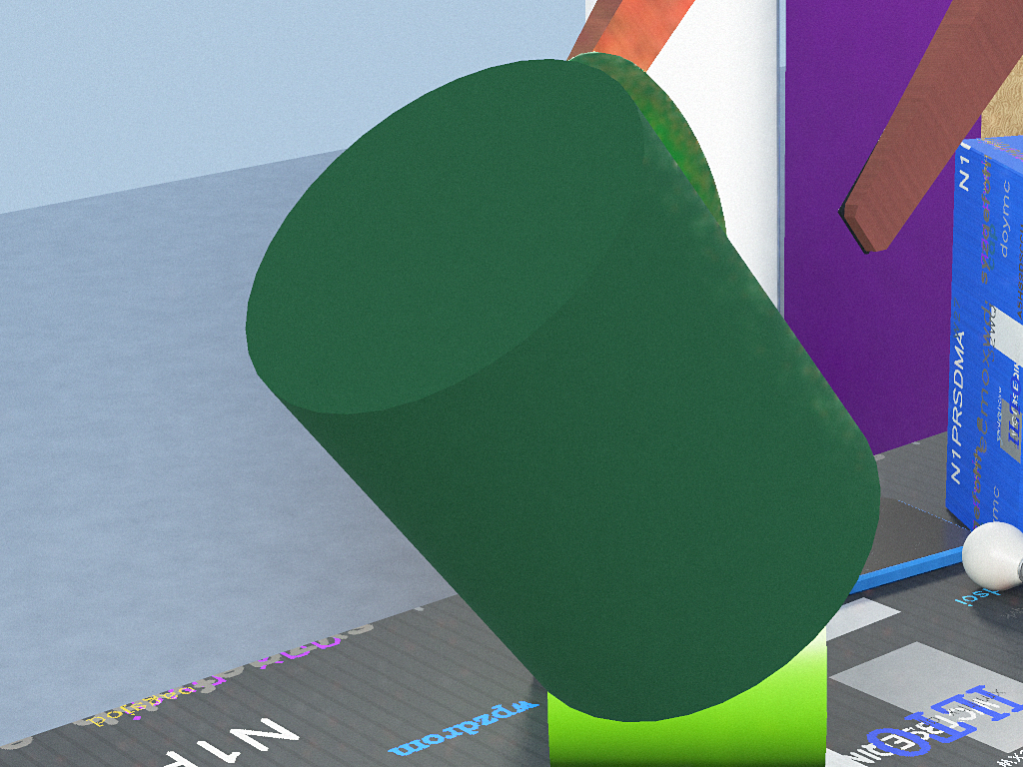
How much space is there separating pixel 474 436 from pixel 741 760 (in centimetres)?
40.7

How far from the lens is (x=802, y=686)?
0.734 metres

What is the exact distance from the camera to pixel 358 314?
0.374m

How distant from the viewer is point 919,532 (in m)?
1.136

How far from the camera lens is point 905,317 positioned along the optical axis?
3.362 meters

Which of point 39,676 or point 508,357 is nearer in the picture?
point 508,357

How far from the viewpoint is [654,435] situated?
36.8 cm

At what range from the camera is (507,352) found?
1.146 ft

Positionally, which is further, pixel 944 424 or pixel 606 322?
pixel 944 424

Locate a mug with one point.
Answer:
(570, 385)

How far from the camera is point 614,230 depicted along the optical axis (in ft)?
1.162

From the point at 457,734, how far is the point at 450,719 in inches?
0.56

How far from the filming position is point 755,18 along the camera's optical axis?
731 millimetres

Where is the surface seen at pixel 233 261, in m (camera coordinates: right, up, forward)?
(-0.601, 0.265, 5.247)

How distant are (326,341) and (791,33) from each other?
10.206 ft

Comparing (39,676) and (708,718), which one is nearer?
(708,718)

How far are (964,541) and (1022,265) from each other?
0.453 ft

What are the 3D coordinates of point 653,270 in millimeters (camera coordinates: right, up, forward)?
(21, 17, 360)
